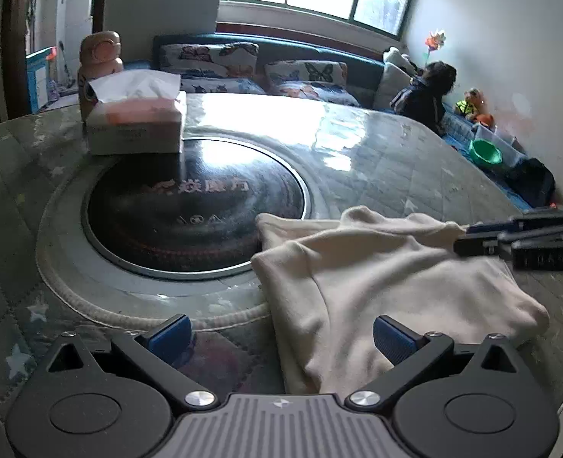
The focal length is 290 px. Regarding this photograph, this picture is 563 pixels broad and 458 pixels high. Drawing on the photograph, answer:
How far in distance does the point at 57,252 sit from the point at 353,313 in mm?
239

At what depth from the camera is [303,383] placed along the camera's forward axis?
0.140 meters

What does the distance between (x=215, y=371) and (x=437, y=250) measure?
0.215 metres

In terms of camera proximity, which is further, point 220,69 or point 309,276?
point 220,69

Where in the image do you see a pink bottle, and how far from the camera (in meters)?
(100, 56), 0.303 meters

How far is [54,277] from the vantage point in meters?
0.167

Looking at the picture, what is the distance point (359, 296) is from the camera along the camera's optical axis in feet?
0.587

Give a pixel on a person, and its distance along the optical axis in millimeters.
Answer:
[426,93], 1502 millimeters

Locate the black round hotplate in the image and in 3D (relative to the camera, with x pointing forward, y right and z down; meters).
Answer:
[193,208], at (0.259, -0.083, -0.020)

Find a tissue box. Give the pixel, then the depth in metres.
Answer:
(136, 126), 0.285 metres

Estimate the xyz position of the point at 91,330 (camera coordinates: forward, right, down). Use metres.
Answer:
(0.147, -0.125, 0.064)

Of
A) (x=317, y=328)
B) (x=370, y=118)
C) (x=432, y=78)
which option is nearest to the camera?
(x=317, y=328)

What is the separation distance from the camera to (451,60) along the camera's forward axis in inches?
78.23

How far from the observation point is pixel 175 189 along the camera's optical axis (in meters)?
0.277

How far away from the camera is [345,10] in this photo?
2.247 m

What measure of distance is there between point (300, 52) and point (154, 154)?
6.009 ft

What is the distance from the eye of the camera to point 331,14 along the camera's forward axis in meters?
2.256

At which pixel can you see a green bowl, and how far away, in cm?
(486, 151), 158.7 cm

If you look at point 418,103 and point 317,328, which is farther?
point 418,103

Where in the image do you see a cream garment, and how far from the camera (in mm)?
(395, 278), 203 mm

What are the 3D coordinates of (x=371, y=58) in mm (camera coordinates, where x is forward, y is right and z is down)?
(2053, 765, -1484)

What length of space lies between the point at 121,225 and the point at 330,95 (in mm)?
1767

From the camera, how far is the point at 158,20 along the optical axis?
4.441 ft
